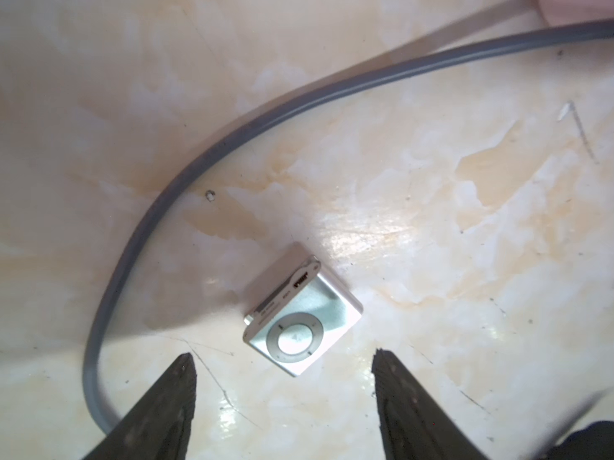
Does the spot at pixel x=165, y=355 sit beyond the 200 mm mark from the camera? Answer in JSON.
Answer: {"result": false}
Does the camera see the spot at pixel x=408, y=446 at a greater distance than the spot at pixel x=533, y=209? Answer in JSON.
Answer: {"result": false}
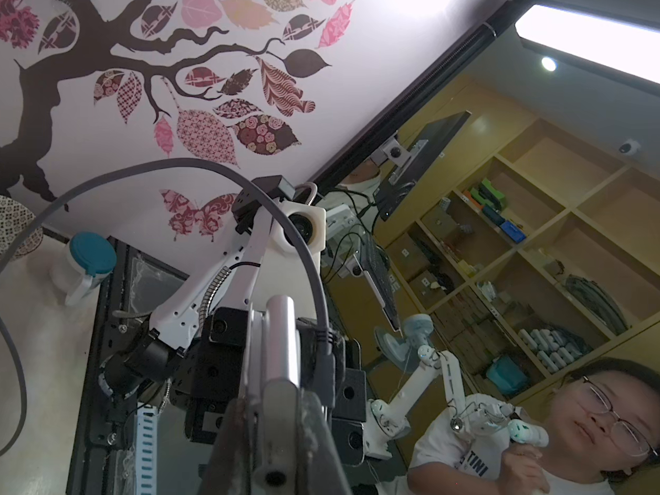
Does the spot at pixel x=113, y=382 sit beyond the 900 mm mark from the camera? Answer in JSON.
Answer: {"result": false}
Does the camera see the spot at pixel x=397, y=419 at a greater distance than the spot at pixel x=78, y=314? Answer in JSON.
Answer: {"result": true}
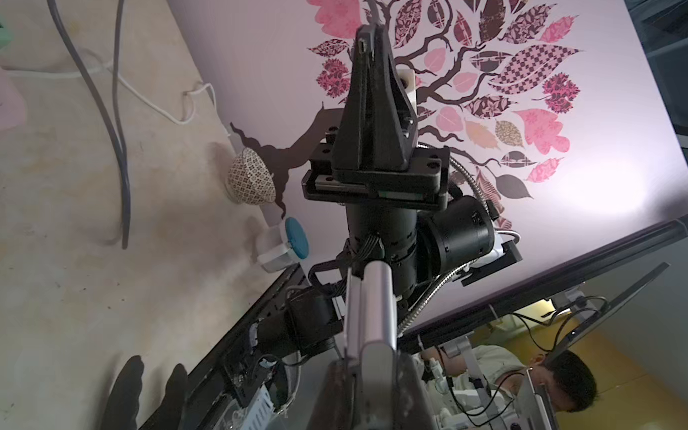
Does the spot at pixel x=526, y=251 sit beyond the 610 mm mark from the camera? Answer in JSON.
Answer: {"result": true}
Does the camera see the spot at pixel x=166, y=176 at a greater distance than the spot at pixel x=554, y=20? Answer in JSON.
Answer: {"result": false}
